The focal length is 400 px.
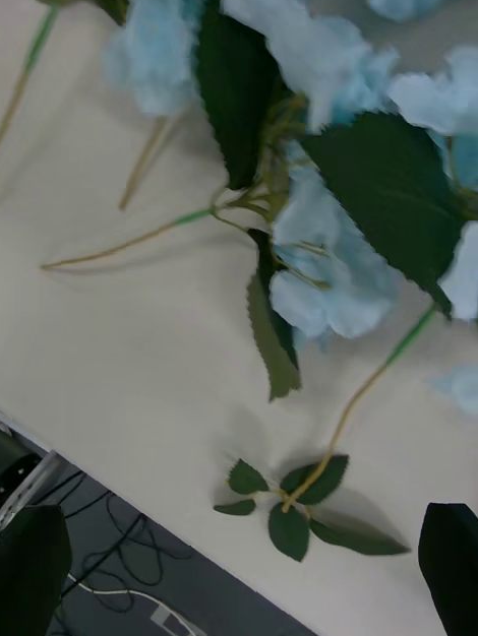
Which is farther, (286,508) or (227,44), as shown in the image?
(286,508)

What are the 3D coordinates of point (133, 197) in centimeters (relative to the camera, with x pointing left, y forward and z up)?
(7.5, 28.2, 8.5)

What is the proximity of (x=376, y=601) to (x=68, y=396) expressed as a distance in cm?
31.3

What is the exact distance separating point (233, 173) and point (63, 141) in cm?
15.5

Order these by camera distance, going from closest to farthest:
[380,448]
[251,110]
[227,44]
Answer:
[227,44], [251,110], [380,448]

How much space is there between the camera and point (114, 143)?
0.274 metres

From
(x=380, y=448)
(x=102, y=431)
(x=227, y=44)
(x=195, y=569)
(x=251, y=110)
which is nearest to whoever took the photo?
(x=227, y=44)

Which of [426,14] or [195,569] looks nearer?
[426,14]

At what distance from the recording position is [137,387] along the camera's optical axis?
332mm

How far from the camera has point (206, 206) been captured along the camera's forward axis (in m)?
0.267

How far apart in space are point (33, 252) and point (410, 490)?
34.3cm

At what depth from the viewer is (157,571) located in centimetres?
150.5

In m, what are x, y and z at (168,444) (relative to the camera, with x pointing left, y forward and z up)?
(0.060, 0.340, -0.108)

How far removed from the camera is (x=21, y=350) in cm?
36.4

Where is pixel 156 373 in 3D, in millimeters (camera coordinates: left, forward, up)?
(67, 322, -45)

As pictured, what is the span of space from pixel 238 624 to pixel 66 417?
59.24 inches

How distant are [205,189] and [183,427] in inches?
7.42

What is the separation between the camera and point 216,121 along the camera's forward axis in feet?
0.619

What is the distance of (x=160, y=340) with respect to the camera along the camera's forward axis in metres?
0.311

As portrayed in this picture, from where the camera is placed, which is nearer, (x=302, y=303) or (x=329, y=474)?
(x=302, y=303)

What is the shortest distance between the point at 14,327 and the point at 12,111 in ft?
0.588

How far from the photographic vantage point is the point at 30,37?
271 millimetres

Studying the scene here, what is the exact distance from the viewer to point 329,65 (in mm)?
154
